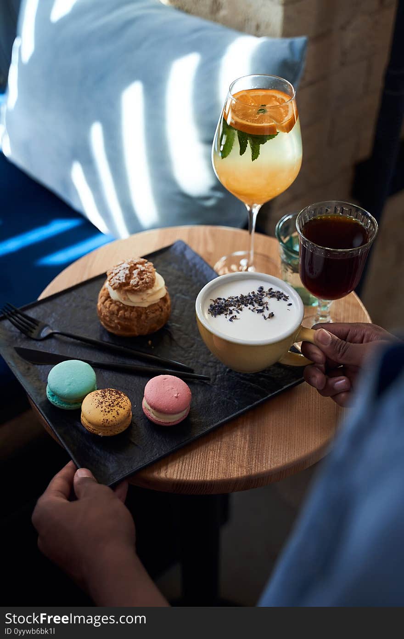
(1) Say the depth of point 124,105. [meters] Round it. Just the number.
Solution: 1.11
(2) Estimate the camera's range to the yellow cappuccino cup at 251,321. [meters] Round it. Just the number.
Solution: 0.80
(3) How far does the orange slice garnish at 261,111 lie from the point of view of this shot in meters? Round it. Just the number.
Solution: 0.85
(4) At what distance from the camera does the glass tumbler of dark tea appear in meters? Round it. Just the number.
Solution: 0.80
